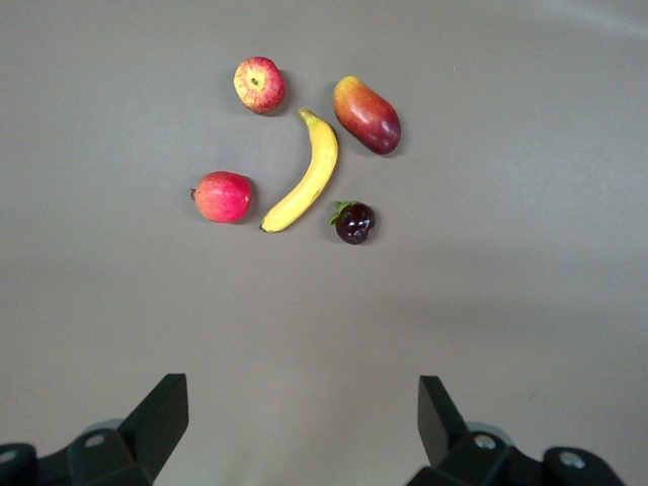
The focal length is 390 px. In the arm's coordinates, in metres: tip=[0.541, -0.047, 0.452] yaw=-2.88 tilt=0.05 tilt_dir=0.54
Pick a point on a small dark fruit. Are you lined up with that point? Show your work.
Small dark fruit: pixel (353, 223)
Spot straight below the gripper: (335, 257)
Error right in the picture ≈ 0.028 m
Error up in the picture ≈ 0.055 m
Picture right, in the arm's axes = (cos(yaw), sin(yaw)) = (cos(-2.88), sin(-2.88)) = (-0.966, -0.259)
Picture up, in the arm's axes = (-sin(yaw), cos(yaw)) = (0.259, -0.966)
Move = error right × picture right + error up × picture up = 0.028 × (-0.966, -0.259) + 0.055 × (0.259, -0.966) = (-0.013, -0.060) m
Goal = tip + move = (0.541, -0.047) + (-0.013, -0.060) = (0.528, -0.107) m
Length of the move = √((-0.013)² + (-0.060)²) = 0.061 m
Lined up (within 0.02 m)? 0.061 ≥ 0.02, so no
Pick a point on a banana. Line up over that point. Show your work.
Banana: pixel (310, 174)
Spot straight below the gripper: (335, 257)
Error right in the picture ≈ -0.034 m
Error up in the picture ≈ 0.126 m
Picture right, in the arm's axes = (cos(yaw), sin(yaw)) = (cos(-2.88), sin(-2.88)) = (-0.966, -0.259)
Picture up, in the arm's axes = (-sin(yaw), cos(yaw)) = (0.259, -0.966)
Move = error right × picture right + error up × picture up = -0.034 × (-0.966, -0.259) + 0.126 × (0.259, -0.966) = (0.065, -0.113) m
Goal = tip + move = (0.541, -0.047) + (0.065, -0.113) = (0.606, -0.160) m
Length of the move = √(0.065² + (-0.113)²) = 0.130 m
Lined up before moving (within 0.02 m)? 0.130 ≥ 0.02, so no
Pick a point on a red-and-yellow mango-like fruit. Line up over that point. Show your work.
Red-and-yellow mango-like fruit: pixel (366, 113)
Spot straight below the gripper: (335, 257)
Error right in the picture ≈ 0.046 m
Error up in the picture ≈ 0.204 m
Picture right, in the arm's axes = (cos(yaw), sin(yaw)) = (cos(-2.88), sin(-2.88)) = (-0.966, -0.259)
Picture up, in the arm's axes = (-sin(yaw), cos(yaw)) = (0.259, -0.966)
Move = error right × picture right + error up × picture up = 0.046 × (-0.966, -0.259) + 0.204 × (0.259, -0.966) = (0.008, -0.209) m
Goal = tip + move = (0.541, -0.047) + (0.008, -0.209) = (0.549, -0.256) m
Length of the move = √(0.008² + (-0.209)²) = 0.209 m
Lined up before moving (within 0.02 m)? 0.209 ≥ 0.02, so no
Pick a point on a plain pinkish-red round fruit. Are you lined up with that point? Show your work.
Plain pinkish-red round fruit: pixel (224, 196)
Spot straight below the gripper: (335, 257)
Error right in the picture ≈ -0.152 m
Error up in the picture ≈ 0.096 m
Picture right, in the arm's axes = (cos(yaw), sin(yaw)) = (cos(-2.88), sin(-2.88)) = (-0.966, -0.259)
Picture up, in the arm's axes = (-sin(yaw), cos(yaw)) = (0.259, -0.966)
Move = error right × picture right + error up × picture up = -0.152 × (-0.966, -0.259) + 0.096 × (0.259, -0.966) = (0.172, -0.053) m
Goal = tip + move = (0.541, -0.047) + (0.172, -0.053) = (0.713, -0.100) m
Length of the move = √(0.172² + (-0.053)²) = 0.180 m
Lined up (within 0.02 m)? 0.180 ≥ 0.02, so no
